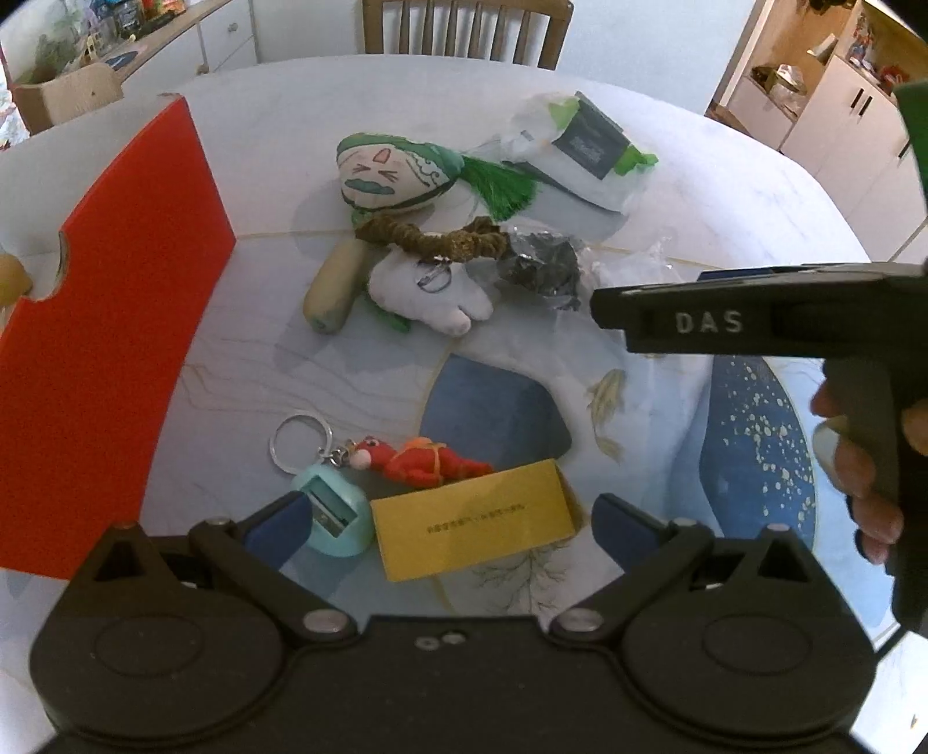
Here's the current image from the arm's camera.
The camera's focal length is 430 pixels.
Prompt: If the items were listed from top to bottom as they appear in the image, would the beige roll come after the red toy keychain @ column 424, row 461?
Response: No

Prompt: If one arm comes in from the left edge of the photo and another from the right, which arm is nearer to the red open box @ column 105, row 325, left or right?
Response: Left

